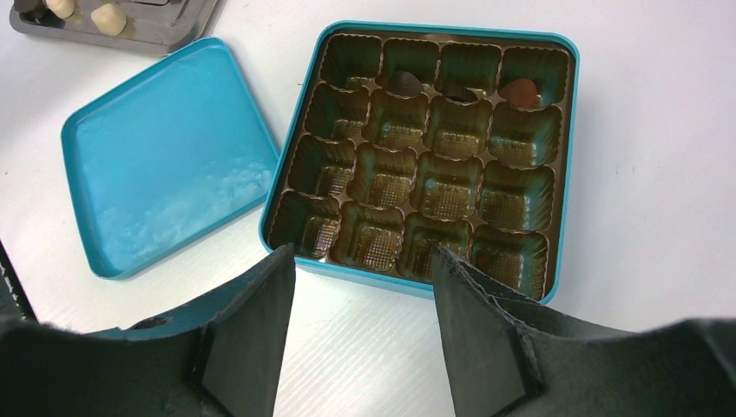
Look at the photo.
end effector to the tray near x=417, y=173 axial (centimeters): 10.9
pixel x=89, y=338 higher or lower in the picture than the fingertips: lower
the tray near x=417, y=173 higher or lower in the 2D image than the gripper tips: higher
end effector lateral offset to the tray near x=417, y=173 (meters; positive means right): 0.039
